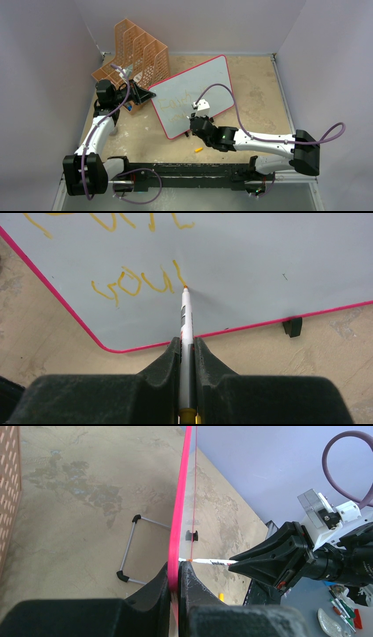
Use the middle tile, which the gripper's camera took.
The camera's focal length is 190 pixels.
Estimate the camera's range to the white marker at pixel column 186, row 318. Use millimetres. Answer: Close to 159 mm.
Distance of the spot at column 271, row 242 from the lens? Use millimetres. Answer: Its depth is about 176 mm.
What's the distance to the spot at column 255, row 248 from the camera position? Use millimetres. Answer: 179 mm from the camera.
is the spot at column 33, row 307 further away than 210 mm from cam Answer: Yep.
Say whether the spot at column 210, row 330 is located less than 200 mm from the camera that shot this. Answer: Nope.
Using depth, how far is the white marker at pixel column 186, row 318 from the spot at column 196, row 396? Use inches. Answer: About 3.0 in.
